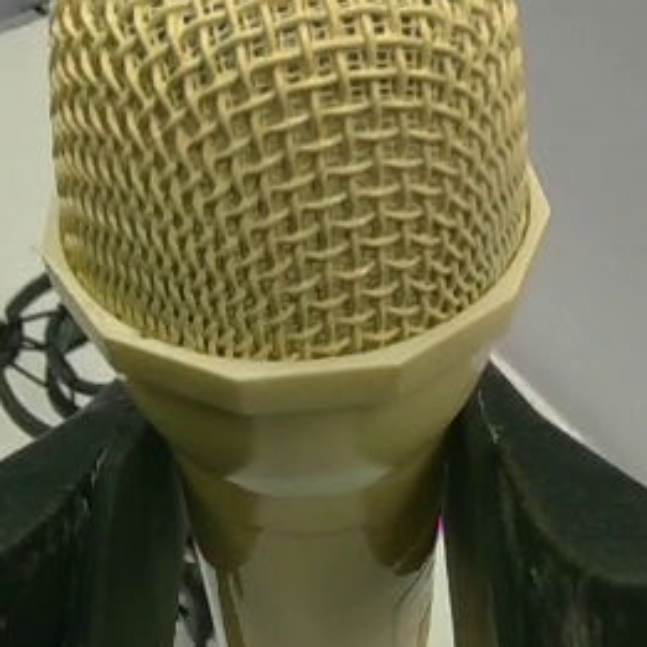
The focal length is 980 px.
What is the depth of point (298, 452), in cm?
9.7
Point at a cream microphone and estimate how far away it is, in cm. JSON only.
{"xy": [298, 211], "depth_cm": 8.2}
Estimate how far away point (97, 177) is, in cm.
8.8
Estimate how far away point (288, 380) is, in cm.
8.8
